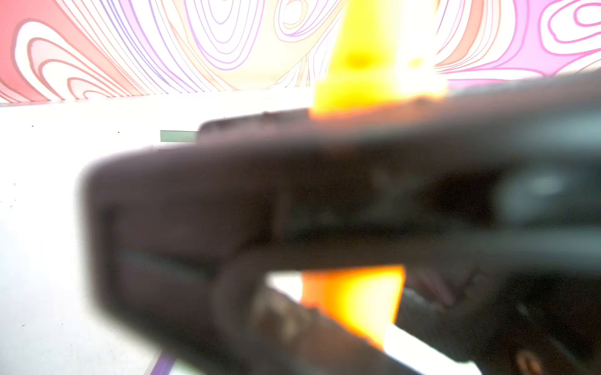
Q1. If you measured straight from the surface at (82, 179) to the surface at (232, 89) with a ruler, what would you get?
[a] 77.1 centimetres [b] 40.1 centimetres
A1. [b] 40.1 centimetres

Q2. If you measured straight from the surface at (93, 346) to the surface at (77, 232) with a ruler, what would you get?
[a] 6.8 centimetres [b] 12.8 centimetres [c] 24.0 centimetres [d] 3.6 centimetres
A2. [b] 12.8 centimetres

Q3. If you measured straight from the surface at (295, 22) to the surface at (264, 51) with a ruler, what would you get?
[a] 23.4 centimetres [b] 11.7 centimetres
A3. [b] 11.7 centimetres

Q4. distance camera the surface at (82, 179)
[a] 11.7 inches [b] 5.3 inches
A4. [a] 11.7 inches

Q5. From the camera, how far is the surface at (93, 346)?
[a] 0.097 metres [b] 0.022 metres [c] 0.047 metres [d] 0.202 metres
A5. [d] 0.202 metres

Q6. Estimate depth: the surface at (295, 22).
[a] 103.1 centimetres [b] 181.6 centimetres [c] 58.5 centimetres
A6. [c] 58.5 centimetres

